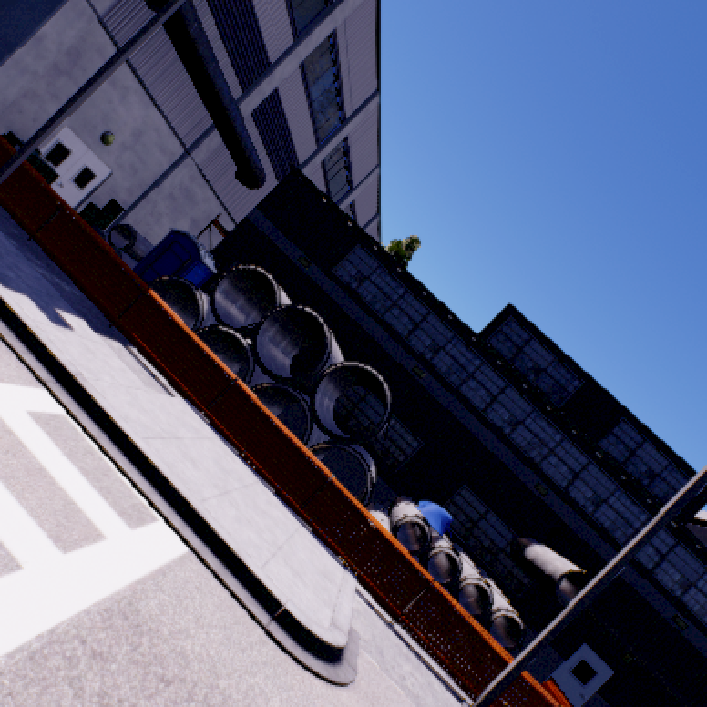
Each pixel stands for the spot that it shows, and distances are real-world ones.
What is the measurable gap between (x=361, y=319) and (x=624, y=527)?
11.8m

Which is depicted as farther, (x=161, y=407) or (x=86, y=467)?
(x=161, y=407)

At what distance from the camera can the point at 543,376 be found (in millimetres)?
24574

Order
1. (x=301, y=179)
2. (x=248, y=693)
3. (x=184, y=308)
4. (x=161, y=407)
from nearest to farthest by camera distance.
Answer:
1. (x=248, y=693)
2. (x=161, y=407)
3. (x=184, y=308)
4. (x=301, y=179)

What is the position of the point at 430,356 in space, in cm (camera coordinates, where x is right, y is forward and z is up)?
(283, 2187, -15)

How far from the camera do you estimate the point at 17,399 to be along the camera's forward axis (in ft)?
21.6

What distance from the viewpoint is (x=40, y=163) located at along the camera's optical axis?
14764mm

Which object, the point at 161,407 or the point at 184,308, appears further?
the point at 184,308

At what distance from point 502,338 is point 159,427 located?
1826 cm

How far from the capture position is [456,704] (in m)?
11.0

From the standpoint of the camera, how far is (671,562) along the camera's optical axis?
20430mm

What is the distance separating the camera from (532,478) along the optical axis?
20.9m

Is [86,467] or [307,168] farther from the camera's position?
[307,168]

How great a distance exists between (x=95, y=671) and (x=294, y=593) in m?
4.30

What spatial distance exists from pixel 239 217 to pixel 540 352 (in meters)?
15.5

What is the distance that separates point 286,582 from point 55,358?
4567 mm

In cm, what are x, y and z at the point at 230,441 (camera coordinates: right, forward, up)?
(-272, 1261, -196)

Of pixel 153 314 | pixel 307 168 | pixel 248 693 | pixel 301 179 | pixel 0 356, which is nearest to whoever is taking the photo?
pixel 248 693

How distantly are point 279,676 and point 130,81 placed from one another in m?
16.9

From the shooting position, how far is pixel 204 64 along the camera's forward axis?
16.9 meters

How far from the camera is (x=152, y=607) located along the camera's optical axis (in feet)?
17.5

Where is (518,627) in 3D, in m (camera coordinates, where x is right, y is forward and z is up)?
(4.21, 15.02, -7.09)

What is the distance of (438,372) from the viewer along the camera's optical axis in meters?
21.6
